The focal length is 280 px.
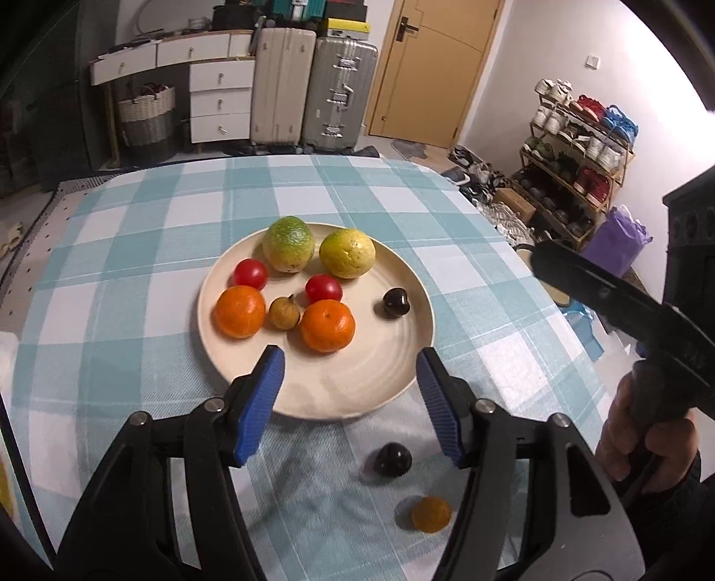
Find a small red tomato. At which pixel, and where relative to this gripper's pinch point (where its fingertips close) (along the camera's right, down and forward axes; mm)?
(249,274), offset (-85, -40, 90)

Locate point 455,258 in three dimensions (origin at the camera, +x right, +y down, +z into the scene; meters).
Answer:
(0.137, -0.028, 0.343)

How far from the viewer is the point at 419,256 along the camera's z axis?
32.9 centimetres

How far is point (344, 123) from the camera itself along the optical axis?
140.4 centimetres

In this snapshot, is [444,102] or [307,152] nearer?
[307,152]

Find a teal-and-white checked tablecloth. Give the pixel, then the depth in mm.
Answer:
[134,250], 243 mm

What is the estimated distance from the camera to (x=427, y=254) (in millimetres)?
335

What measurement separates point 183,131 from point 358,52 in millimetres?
1078

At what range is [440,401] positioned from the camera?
0.280 feet

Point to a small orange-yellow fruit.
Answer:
(431, 514)

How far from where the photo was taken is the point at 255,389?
0.280 feet

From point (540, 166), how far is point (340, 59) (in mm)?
1306

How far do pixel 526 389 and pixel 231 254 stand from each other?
0.32 metres

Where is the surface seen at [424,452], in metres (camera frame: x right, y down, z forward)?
(0.056, 0.131, 0.173)

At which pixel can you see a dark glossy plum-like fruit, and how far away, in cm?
[392, 303], 24.2 cm

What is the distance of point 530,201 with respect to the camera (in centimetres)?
138.2

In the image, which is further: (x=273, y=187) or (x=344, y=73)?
(x=344, y=73)

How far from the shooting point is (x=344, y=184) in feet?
1.36

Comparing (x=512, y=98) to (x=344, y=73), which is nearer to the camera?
(x=344, y=73)

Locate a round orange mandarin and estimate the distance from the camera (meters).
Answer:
(240, 311), 0.189 meters

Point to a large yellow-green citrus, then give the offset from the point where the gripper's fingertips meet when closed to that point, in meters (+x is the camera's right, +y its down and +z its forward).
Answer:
(347, 253), offset (-0.002, -0.058, 0.110)

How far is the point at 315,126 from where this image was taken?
1388 millimetres

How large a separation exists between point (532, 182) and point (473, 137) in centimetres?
96.0
